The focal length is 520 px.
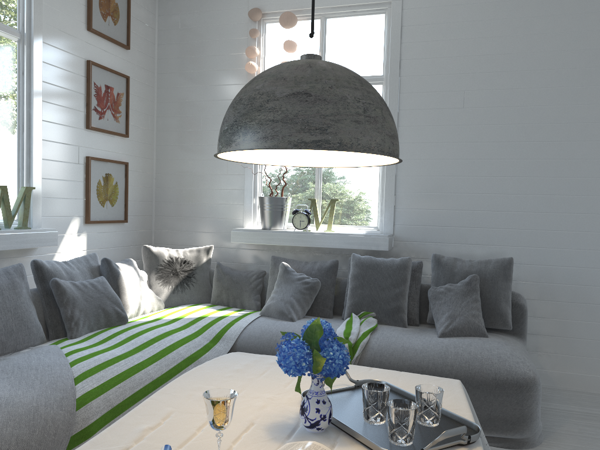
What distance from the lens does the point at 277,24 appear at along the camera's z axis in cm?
507

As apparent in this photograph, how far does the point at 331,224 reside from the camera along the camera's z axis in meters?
4.81

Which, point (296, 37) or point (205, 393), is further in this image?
point (296, 37)

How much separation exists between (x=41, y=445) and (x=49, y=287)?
4.85 feet

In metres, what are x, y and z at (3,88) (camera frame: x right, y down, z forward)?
(-2.13, -1.04, 3.72)

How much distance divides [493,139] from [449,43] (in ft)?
3.05

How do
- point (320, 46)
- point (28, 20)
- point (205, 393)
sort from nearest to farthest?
1. point (205, 393)
2. point (28, 20)
3. point (320, 46)

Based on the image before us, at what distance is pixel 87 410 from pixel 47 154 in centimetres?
234

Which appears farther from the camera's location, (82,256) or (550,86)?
(550,86)

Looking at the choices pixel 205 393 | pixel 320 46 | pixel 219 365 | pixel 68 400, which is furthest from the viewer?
pixel 320 46

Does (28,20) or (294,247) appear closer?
(28,20)

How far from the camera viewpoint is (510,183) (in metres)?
4.43

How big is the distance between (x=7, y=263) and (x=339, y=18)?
353 cm

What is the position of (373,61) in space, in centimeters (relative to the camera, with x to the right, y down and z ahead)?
(68, -160, 481)

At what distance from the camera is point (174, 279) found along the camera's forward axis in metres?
4.66

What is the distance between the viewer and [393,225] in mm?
4728

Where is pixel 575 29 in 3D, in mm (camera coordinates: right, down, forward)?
(2250, -1671, 4239)

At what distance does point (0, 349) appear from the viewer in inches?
117

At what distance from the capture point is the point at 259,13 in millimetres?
4959

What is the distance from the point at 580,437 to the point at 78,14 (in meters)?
4.92

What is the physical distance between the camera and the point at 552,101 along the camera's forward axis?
4312 mm

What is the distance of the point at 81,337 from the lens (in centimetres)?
344

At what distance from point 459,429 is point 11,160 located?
363cm
